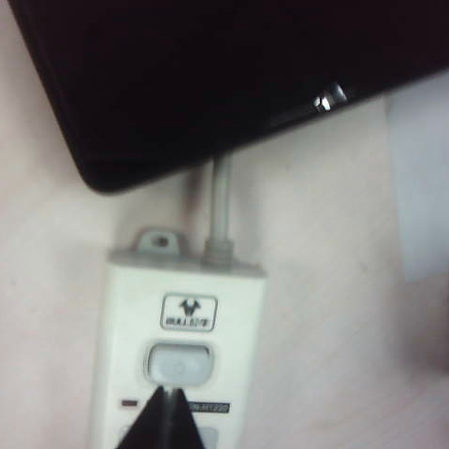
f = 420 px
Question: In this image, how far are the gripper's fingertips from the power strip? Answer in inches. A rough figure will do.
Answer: 2 in

